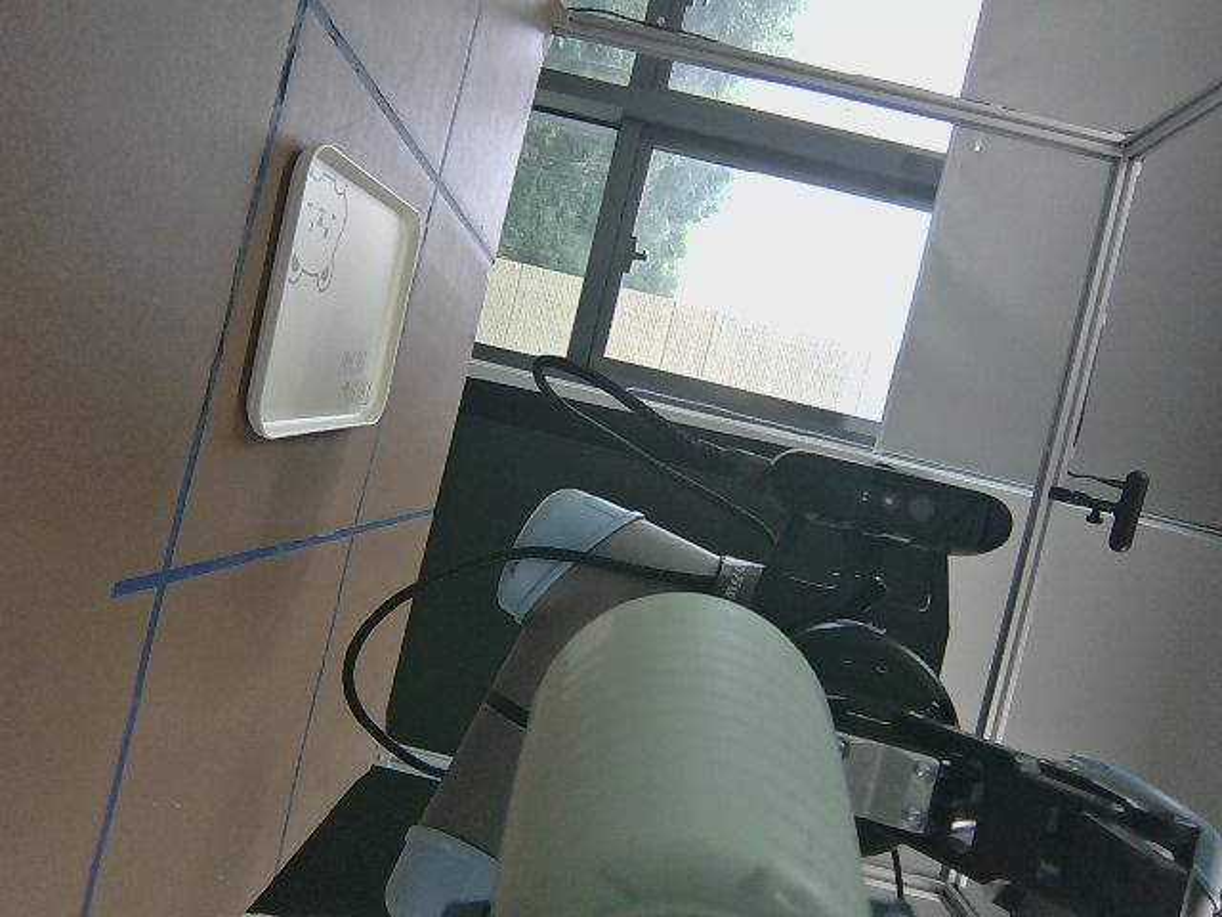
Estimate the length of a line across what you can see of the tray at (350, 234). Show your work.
Actual size ≈ 22.2 cm
Edges: (310, 432), (363, 170)
Apparent size = √((363 - 310)² + (432 - 170)²) = 267 px
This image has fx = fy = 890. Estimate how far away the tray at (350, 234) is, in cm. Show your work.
Distance = focal length × actual size / apparent size = 890 × 22.2 / 267 = 74.0 cm
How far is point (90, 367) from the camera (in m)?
0.450
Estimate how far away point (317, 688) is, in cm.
97.8
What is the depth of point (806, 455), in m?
0.330
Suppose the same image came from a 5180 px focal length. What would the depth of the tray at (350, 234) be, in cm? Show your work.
Distance = focal length × actual size / apparent size = 5180 × 22.2 / 267 = 430.7 cm
